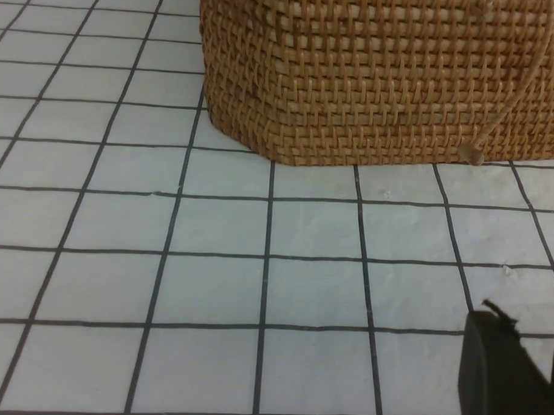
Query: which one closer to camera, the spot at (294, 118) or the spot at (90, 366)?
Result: The spot at (90, 366) is closest.
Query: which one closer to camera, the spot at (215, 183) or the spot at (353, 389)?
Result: The spot at (353, 389) is closest.
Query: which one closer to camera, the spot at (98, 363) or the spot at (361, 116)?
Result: The spot at (98, 363) is closest.
